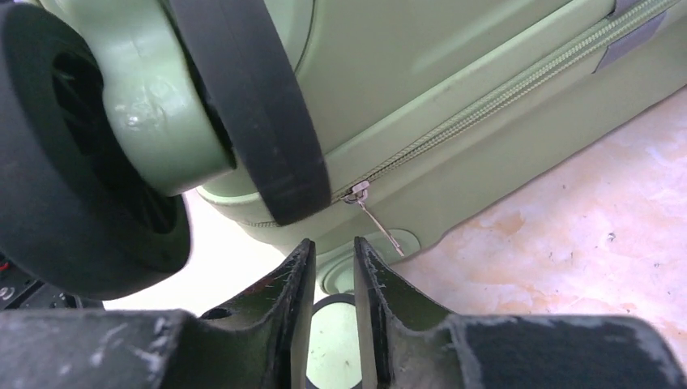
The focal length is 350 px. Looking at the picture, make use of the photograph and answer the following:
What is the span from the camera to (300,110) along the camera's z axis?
0.275 feet

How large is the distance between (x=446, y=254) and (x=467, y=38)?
0.150 m

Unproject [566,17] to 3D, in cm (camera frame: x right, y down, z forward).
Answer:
(9.4, -7.5, 14.5)

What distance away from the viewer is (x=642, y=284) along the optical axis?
19.5 cm

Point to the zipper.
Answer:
[486,98]

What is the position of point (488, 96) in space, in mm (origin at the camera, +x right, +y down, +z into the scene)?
(64, -44, 154)

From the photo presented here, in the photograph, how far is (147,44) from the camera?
87 millimetres

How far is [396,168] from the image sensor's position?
0.156 meters

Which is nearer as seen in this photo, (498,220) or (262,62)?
(262,62)

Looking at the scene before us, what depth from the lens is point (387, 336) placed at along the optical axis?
0.053 meters

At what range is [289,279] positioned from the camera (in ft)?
0.317

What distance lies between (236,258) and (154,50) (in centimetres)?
24.2

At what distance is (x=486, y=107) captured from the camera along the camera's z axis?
0.514ft

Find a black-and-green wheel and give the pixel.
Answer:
(81, 155)

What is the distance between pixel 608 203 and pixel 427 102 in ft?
0.559

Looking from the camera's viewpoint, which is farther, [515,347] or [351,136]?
[351,136]

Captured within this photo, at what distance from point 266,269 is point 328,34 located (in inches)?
8.50

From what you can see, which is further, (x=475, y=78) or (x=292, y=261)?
(x=475, y=78)

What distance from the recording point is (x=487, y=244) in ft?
0.784
